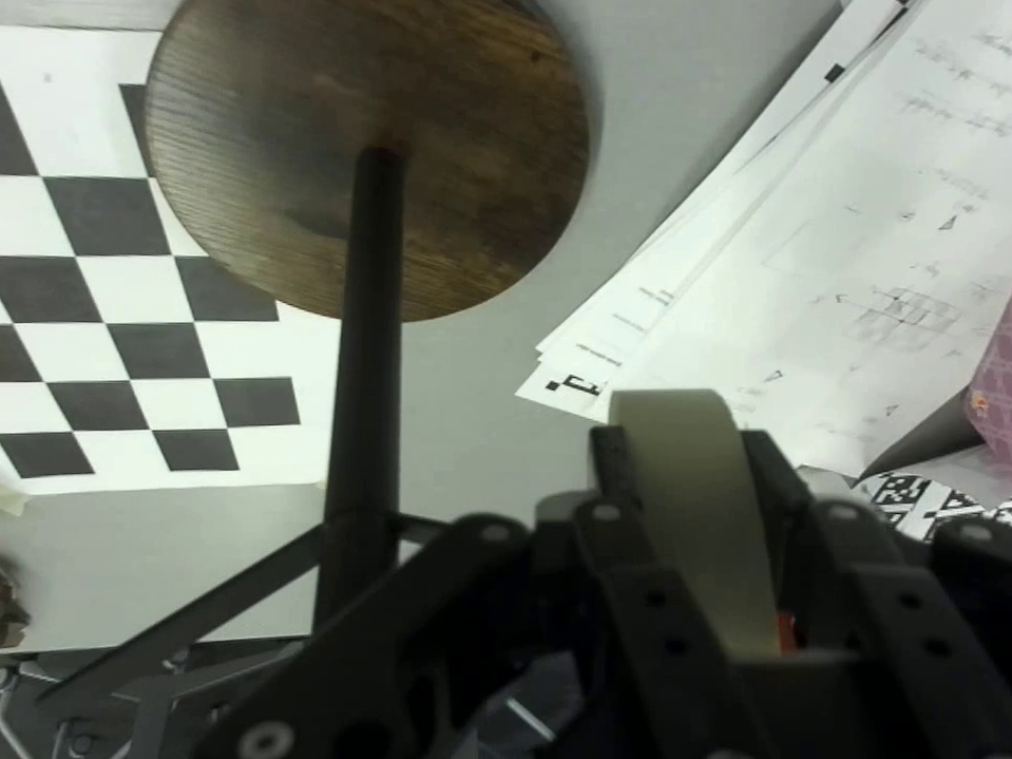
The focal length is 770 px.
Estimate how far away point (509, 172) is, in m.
0.310
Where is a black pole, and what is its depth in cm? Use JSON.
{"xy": [358, 560], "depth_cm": 17.7}
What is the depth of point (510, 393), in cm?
43.4
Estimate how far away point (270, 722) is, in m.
0.084
